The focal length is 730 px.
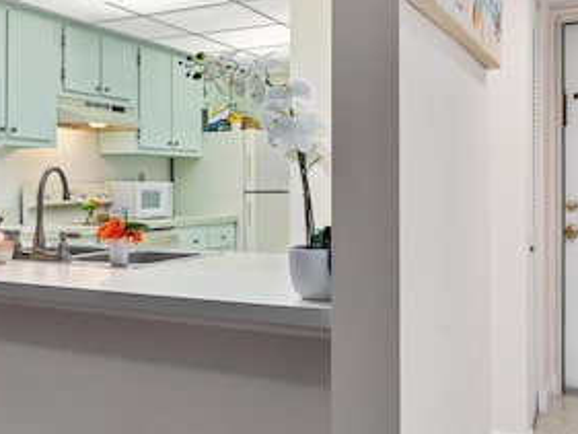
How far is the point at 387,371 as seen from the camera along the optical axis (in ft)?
4.59

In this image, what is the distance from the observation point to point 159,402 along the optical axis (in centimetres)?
188

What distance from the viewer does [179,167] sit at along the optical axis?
6212 millimetres

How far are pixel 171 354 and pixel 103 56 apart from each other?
135 inches

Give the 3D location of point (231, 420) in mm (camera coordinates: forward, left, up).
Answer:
(1797, 146, -495)

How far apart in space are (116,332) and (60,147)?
11.1ft

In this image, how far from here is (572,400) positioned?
434 cm

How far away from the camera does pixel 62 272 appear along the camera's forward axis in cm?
208

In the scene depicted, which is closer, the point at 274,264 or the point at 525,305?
the point at 274,264

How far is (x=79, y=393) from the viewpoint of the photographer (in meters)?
1.99

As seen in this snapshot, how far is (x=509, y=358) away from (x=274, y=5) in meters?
2.28

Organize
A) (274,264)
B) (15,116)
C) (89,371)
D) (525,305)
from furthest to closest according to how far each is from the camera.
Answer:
(15,116)
(525,305)
(274,264)
(89,371)

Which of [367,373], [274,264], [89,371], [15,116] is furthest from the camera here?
[15,116]

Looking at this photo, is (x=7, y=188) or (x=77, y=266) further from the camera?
(x=7, y=188)

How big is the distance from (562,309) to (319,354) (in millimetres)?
3192

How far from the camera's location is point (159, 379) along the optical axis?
1.88 meters

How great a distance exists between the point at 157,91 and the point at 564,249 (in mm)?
2997

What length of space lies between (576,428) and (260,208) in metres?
2.82

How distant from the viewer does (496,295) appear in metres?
3.37

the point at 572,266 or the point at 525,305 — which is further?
the point at 572,266

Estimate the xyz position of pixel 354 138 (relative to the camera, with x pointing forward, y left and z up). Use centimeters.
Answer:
(142, -12, 15)

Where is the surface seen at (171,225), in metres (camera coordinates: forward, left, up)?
(5.23, 0.86, -0.06)

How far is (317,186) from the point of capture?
407 centimetres
